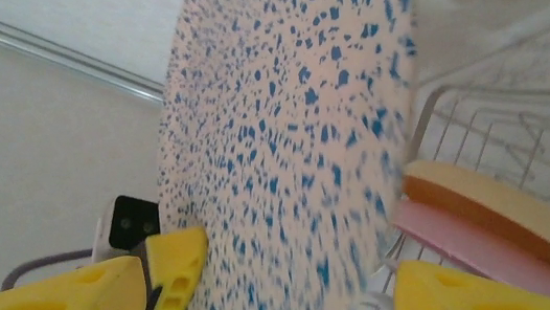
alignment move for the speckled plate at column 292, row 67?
right by 9 mm, up by 19 mm

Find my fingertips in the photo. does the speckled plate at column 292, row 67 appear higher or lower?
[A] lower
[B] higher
B

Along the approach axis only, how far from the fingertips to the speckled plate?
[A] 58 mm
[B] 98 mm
B

